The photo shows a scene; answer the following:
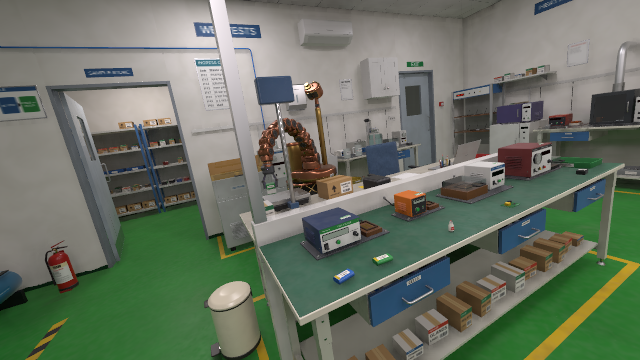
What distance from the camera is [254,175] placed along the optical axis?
1.15 metres

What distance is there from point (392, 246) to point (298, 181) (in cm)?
133.6

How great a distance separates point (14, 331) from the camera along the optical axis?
2.00 m

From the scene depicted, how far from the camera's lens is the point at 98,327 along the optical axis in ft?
6.25

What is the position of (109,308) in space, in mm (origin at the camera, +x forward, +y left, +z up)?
(2124, 1820, -1111)

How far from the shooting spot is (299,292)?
810mm

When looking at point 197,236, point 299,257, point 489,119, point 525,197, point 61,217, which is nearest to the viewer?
point 299,257

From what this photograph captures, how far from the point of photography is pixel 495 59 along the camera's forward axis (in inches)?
178.72

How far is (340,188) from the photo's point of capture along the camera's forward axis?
179.5cm

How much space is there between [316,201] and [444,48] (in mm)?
4740

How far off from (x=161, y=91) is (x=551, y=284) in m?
6.60

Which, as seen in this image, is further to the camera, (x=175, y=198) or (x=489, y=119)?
(x=175, y=198)

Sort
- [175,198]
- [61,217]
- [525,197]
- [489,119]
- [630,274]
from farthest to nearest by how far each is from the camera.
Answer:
[175,198] → [489,119] → [61,217] → [630,274] → [525,197]

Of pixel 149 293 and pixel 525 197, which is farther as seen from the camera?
pixel 149 293

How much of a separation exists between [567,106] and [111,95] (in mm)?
8040

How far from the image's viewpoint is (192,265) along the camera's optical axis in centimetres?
267.9

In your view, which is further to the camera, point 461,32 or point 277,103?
point 461,32

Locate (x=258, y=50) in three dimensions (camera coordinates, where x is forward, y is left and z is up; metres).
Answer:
(3.312, 0.829, 1.746)

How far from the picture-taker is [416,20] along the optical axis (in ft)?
14.46

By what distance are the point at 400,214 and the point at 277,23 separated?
3274 mm

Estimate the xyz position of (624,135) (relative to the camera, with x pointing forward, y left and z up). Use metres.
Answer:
(3.361, -4.165, 0.609)

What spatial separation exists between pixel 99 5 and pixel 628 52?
6.34 meters

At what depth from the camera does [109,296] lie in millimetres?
2307
